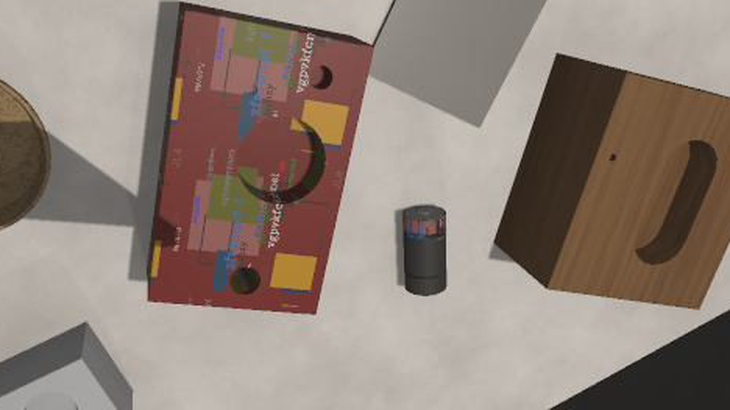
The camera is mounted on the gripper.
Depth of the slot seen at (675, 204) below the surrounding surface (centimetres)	2.3
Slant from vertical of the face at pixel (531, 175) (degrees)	0
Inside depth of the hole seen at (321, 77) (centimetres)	1.3
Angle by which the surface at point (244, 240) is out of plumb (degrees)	90
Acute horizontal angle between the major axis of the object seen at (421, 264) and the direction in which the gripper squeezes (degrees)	86
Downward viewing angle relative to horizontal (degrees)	65
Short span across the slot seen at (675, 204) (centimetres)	3.5
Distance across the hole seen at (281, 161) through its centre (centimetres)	4.6
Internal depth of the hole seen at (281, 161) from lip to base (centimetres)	2.1
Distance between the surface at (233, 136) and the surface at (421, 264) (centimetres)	14.3
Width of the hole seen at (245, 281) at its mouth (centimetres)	1.7
